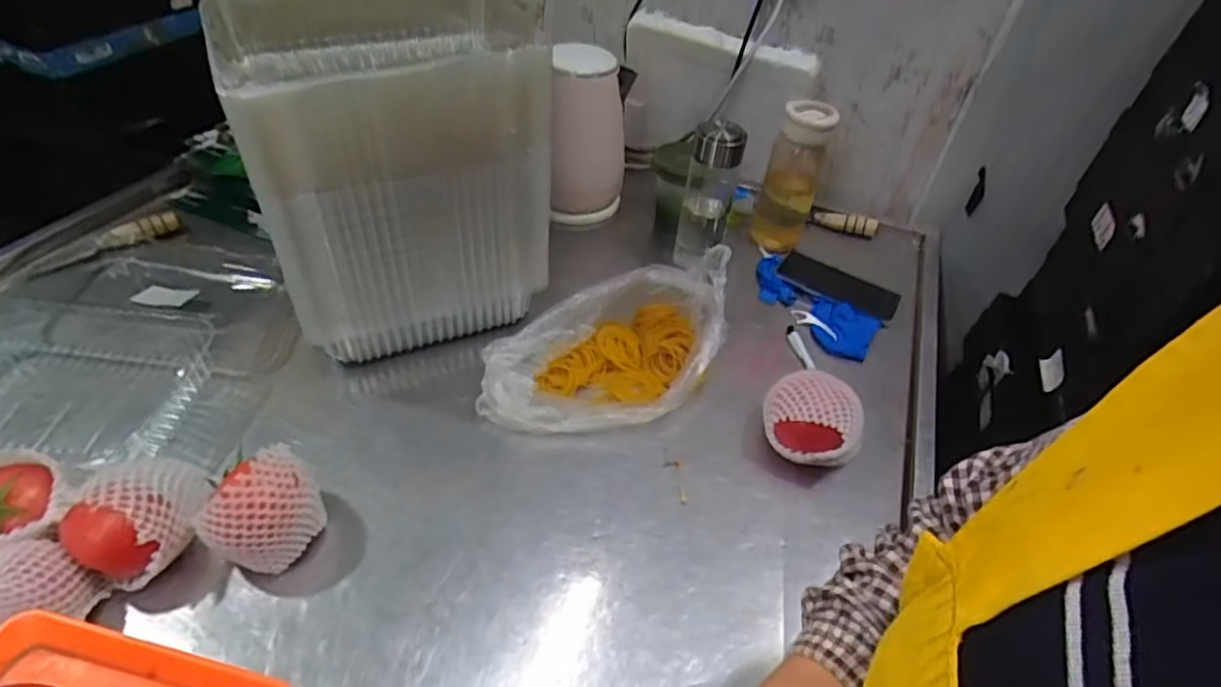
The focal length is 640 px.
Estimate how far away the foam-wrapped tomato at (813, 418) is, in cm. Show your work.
Endpoints: (762, 418), (864, 418)
Actual size ≈ 10.4 cm
Size in pixels = 864 - 762 = 102 px
Depth = focal length · actual size / size in pixels = 640 · 10.4 / 102 = 65.3 cm
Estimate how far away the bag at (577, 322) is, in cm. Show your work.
Endpoints: (476, 399), (727, 328)
Actual size ≈ 28.8 cm
Size in pixels = √((727 - 476)² + (399 - 328)²) = 261 px
Depth = focal length · actual size / size in pixels = 640 · 28.8 / 261 = 70.6 cm
